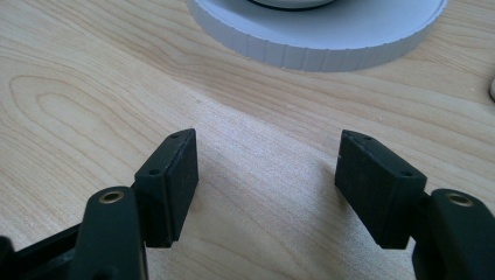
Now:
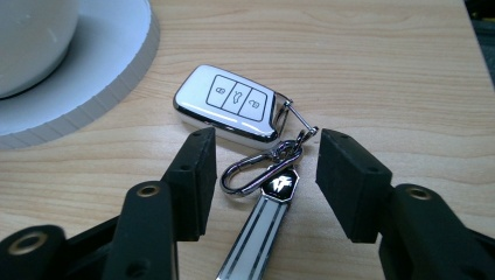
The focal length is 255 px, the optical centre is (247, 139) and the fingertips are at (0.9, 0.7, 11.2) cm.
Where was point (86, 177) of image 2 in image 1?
[378, 127]
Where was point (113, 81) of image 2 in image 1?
[408, 36]
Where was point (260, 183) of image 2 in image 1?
out of view
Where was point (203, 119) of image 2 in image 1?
out of view
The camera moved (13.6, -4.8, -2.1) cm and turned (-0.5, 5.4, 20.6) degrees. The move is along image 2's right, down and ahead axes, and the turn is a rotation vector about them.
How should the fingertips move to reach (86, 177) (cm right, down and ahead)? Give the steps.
In image 1: (378, 127)
Lens distortion: small
With the camera's turn undone = (378, 127) rotated by (0.5, -5.4, -20.6) degrees = (337, 86)
Shift in x = 337 − 86 = 251 px
Pixels from centre = 337 − 247 = 90 px
Depth = (focal length × move right − pixels from centre × move ahead) / shift = (255 × 13.6 − 90 × (-2.1)) / 251 = (3468 − (-189)) / 251 = 3657 / 251 = 14.6 cm
Right of the camera = (x − centre x) × depth / focal length = (86 − 247) × 14.6 / 255 = -9.2 cm
Down from the camera = (y − centre y) × depth / focal length = (177 − 139) × 14.6 / 255 = 2.2 cm
Offset = (right, down, depth) − fingertips = (-9.2, 2.2, 14.6) − (0.9, 0.7, 11.2) = (-10.1, 1.5, 3.4) cm
If I closed now, would that point be between the fingertips? no
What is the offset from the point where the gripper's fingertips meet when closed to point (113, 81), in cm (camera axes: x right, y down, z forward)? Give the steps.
In image 1: (408, 36)
Lens distortion: small
With the camera's turn undone = (408, 36) rotated by (0.5, -5.4, -20.6) degrees = (333, -6)
Shift in x = 333 − 113 = 220 px
Pixels from centre = 333 − 247 = 86 px
Depth = (focal length × move right − pixels from centre × move ahead) / shift = (255 × 13.6 − 86 × (-2.1)) / 220 = (3468 − (-180.6)) / 220 = 3648.6 / 220 = 16.6 cm
Right of the camera = (x − centre x) × depth / focal length = (113 − 247) × 16.6 / 255 = -8.7 cm
Down from the camera = (y − centre y) × depth / focal length = (81 − 139) × 16.6 / 255 = -3.8 cm
Offset = (right, down, depth) − fingertips = (-8.7, -3.8, 16.6) − (0.9, 0.7, 11.2) = (-9.6, -4.5, 5.4) cm
If I closed now, would that point be between the fingertips? no
